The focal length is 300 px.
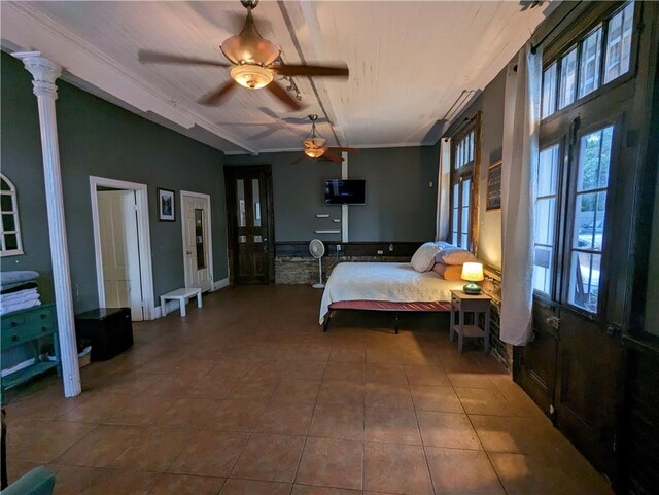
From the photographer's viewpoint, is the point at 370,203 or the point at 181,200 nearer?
the point at 181,200

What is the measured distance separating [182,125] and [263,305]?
3049 millimetres

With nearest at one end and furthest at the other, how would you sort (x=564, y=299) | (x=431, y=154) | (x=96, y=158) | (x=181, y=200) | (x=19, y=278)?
(x=564, y=299) → (x=19, y=278) → (x=96, y=158) → (x=181, y=200) → (x=431, y=154)

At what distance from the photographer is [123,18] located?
7.48 ft

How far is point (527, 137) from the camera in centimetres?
218

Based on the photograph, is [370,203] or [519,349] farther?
[370,203]

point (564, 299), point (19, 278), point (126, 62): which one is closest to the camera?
point (564, 299)

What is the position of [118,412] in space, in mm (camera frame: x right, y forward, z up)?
(-1622, 2314, -1269)

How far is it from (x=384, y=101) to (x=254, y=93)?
5.37 ft

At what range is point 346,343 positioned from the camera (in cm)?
353

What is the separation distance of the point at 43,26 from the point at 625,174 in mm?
4040

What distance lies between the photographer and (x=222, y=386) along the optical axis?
8.69 ft

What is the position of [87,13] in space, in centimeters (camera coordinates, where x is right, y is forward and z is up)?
(-182, 226, 176)

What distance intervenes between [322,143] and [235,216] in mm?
3193

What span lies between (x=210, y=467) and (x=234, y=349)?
5.54 feet

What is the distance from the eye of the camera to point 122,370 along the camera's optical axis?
296 cm

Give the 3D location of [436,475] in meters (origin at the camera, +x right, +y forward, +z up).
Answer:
(0.60, 1.70, -1.29)

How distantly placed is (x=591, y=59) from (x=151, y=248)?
200 inches

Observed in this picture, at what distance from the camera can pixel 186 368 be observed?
298 centimetres

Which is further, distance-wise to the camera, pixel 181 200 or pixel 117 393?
pixel 181 200

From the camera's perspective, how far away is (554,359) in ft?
6.89

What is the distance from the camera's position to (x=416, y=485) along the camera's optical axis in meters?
1.63

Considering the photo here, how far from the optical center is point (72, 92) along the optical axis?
126 inches
